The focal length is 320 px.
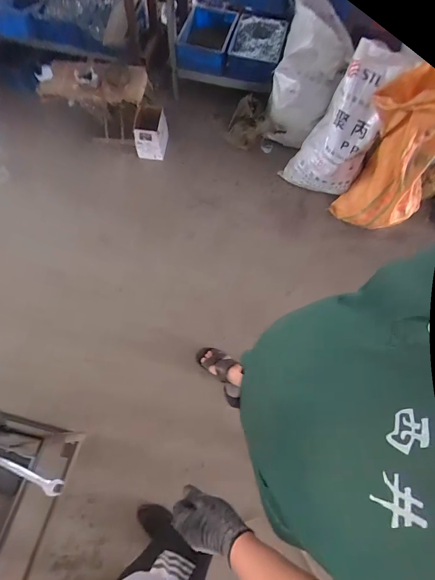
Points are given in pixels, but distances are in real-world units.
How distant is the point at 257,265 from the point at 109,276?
93.8 centimetres

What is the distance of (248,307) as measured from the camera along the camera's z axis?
2.091 m

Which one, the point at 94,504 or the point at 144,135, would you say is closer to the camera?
the point at 94,504

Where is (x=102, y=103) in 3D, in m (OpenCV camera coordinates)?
(-0.629, -1.024, 1.771)

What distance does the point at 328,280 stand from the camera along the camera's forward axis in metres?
2.057

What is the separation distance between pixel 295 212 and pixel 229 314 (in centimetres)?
74.7

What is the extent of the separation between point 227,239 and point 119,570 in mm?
1590

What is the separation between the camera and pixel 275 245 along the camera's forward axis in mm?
1930

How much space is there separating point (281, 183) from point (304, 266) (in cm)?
52.9

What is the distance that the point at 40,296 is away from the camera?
6.812ft

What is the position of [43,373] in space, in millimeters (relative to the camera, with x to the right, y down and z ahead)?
(-879, 418, 1627)

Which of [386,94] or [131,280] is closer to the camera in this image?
[386,94]

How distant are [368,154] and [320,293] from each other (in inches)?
34.46

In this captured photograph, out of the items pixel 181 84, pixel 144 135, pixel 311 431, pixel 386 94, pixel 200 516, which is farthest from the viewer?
pixel 181 84

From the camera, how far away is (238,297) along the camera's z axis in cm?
205.2

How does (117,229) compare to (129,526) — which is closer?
(129,526)

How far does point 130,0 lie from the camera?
6.606 ft

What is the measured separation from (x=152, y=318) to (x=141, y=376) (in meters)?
0.391

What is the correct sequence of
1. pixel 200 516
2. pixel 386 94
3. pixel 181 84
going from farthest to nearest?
pixel 181 84, pixel 386 94, pixel 200 516

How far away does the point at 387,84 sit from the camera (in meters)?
1.284

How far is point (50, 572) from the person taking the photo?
1191mm

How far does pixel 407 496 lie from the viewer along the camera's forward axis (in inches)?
8.15

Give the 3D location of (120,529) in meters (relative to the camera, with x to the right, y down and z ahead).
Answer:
(-0.390, 0.966, 1.305)
